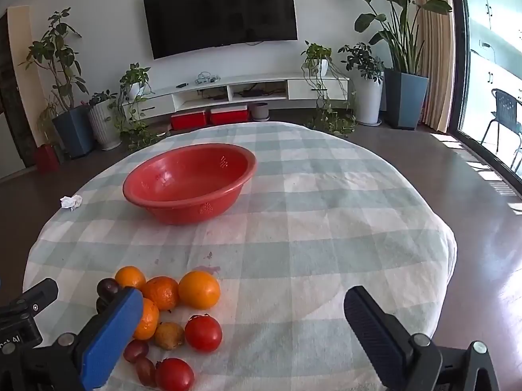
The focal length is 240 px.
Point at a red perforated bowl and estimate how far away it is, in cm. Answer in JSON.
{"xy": [192, 183], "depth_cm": 41.4}
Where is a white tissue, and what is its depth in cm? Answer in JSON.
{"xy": [75, 201], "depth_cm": 40.4}
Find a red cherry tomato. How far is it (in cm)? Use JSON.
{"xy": [203, 332], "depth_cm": 18.3}
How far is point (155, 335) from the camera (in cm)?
19.0
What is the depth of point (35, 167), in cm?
233.7
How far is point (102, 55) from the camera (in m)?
1.798
